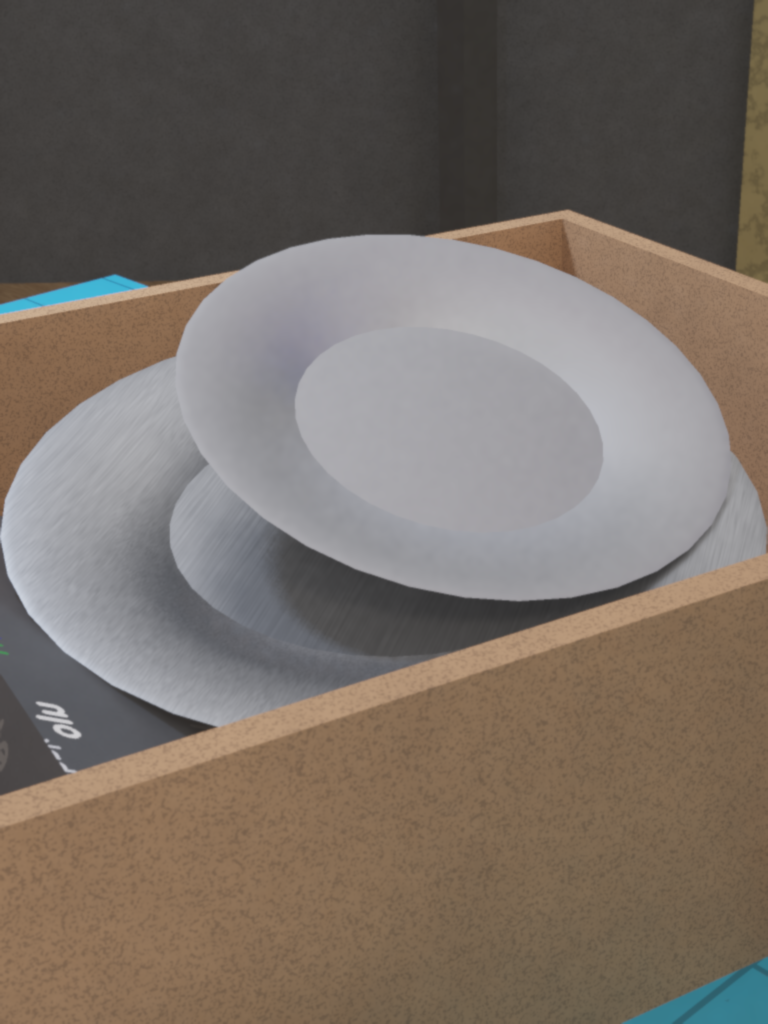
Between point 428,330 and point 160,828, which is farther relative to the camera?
point 428,330

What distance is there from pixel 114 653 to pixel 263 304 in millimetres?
153

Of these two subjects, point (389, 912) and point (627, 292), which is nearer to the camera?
point (389, 912)

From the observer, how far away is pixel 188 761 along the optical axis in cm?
31.6

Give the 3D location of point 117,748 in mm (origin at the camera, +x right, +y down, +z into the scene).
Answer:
(-64, 57, 382)

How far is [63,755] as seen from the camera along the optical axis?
14.36 inches

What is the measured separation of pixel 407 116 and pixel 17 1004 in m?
2.83

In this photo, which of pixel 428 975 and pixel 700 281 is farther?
pixel 700 281

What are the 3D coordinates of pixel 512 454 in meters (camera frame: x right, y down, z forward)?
(0.041, -0.018, 0.513)

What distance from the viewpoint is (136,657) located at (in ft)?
1.41

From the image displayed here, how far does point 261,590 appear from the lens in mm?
471

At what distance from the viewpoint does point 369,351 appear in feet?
1.77

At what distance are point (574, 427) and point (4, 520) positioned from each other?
186 millimetres

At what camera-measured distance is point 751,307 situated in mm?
578

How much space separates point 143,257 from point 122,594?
277.8cm

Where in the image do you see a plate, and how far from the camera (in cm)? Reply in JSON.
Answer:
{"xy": [453, 417], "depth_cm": 52.2}

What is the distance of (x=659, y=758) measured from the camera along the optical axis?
1.256ft

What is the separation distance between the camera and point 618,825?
0.38m
